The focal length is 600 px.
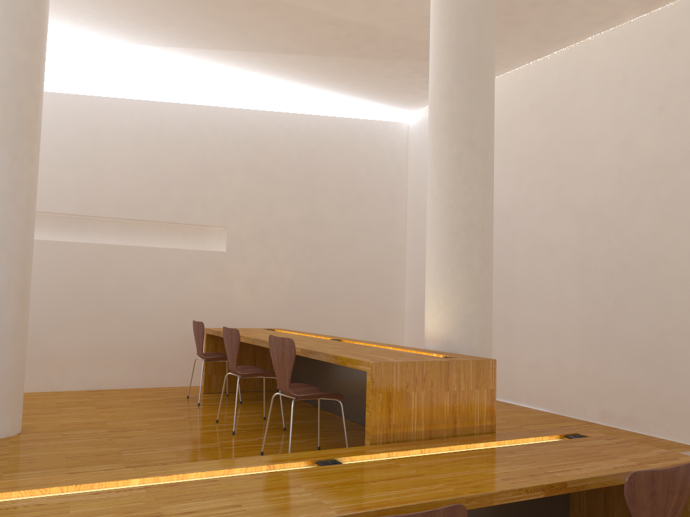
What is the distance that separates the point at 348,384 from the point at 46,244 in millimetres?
3120

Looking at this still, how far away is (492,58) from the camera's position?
12.6 ft

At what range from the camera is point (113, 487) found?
2125 millimetres

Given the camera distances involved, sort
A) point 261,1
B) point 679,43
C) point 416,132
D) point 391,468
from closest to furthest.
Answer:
1. point 391,468
2. point 679,43
3. point 261,1
4. point 416,132

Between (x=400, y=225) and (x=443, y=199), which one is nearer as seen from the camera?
(x=443, y=199)

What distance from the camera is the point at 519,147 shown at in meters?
5.63

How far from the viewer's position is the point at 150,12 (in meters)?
4.93

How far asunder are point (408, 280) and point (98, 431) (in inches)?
163

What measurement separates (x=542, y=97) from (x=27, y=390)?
5.34 meters

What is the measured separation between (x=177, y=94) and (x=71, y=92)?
101 centimetres

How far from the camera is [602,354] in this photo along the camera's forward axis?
4670 millimetres

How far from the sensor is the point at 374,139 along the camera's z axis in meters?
7.16

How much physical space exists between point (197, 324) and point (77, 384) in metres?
1.44

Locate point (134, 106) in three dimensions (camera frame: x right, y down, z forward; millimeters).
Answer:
(-2084, -1510, 5913)

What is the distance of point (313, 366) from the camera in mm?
5147

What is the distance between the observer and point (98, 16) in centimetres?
504

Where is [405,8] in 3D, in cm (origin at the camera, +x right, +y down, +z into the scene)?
(48, -195, 466)

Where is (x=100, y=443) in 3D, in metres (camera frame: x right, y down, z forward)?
(-1.46, 1.11, 3.58)

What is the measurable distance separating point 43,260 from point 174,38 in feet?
7.70

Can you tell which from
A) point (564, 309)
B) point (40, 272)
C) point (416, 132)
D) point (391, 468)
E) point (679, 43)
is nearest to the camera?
point (391, 468)

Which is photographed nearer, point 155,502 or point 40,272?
point 155,502

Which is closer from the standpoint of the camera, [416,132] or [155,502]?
[155,502]

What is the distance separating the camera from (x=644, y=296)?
4.38m
